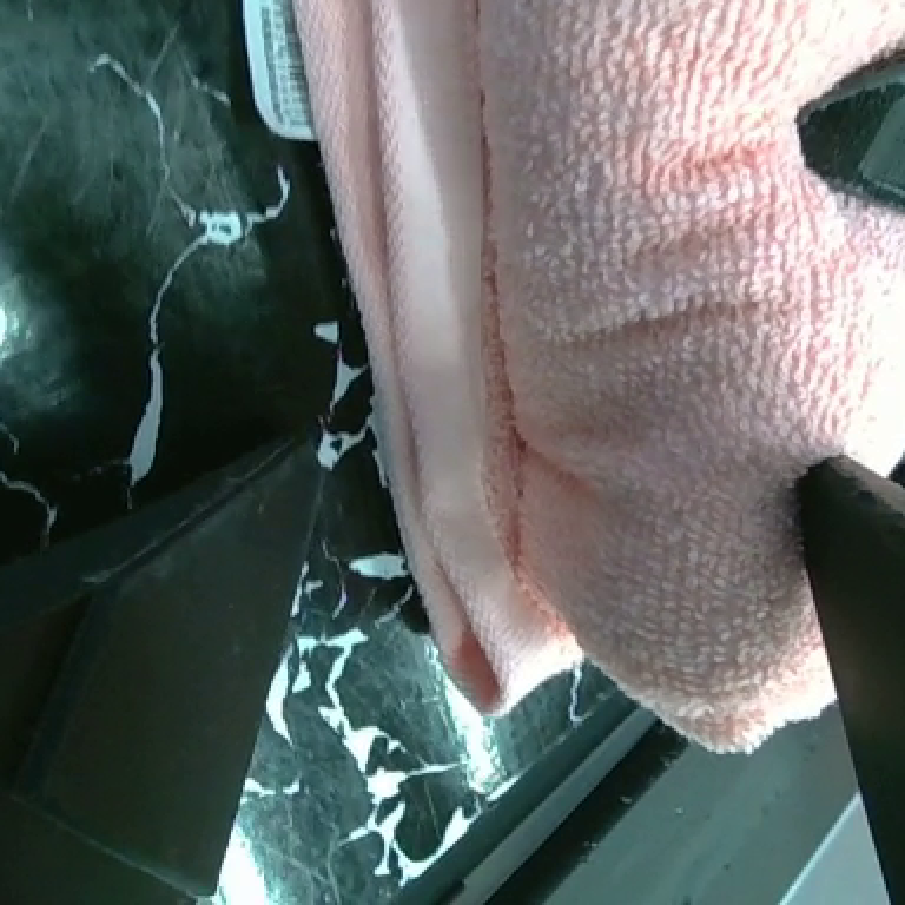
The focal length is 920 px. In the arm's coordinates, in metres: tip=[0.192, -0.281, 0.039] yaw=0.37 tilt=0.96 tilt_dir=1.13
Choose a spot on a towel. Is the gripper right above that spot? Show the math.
Towel: at (632, 316)
Going straight down, the gripper lands at: (547, 467)
Offset right in the image ≈ 0.001 m
Offset up in the image ≈ 0.027 m
Image right, in the arm's axes = (cos(yaw), sin(yaw)) = (cos(0.37), sin(0.37)) = (0.932, 0.362)
Image up, in the arm's axes = (-sin(yaw), cos(yaw)) = (-0.362, 0.932)
Move = offset right × image right + offset up × image up = 0.001 × (0.932, 0.362) + 0.027 × (-0.362, 0.932) = (-0.009, 0.026) m
Target = tip + move = (0.192, -0.281) + (-0.009, 0.026) = (0.183, -0.255) m
Length of the move = √((-0.009)² + 0.026²) = 0.028 m
Lined up (within 0.02 m)? 0.028 ≥ 0.02, so no
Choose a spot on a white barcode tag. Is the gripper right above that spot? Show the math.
White barcode tag: at (276, 62)
Going straight down, the gripper lands at: (547, 467)
Offset right in the image ≈ -0.025 m
Offset up in the image ≈ 0.062 m
Image right, in the arm's axes = (cos(yaw), sin(yaw)) = (cos(0.37), sin(0.37)) = (0.932, 0.362)
Image up, in the arm's axes = (-sin(yaw), cos(yaw)) = (-0.362, 0.932)
Move = offset right × image right + offset up × image up = -0.025 × (0.932, 0.362) + 0.062 × (-0.362, 0.932) = (-0.046, 0.049) m
Target = tip + move = (0.192, -0.281) + (-0.046, 0.049) = (0.146, -0.232) m
Length of the move = √((-0.046)² + 0.049²) = 0.067 m
Lined up (within 0.02 m)? 0.067 ≥ 0.02, so no
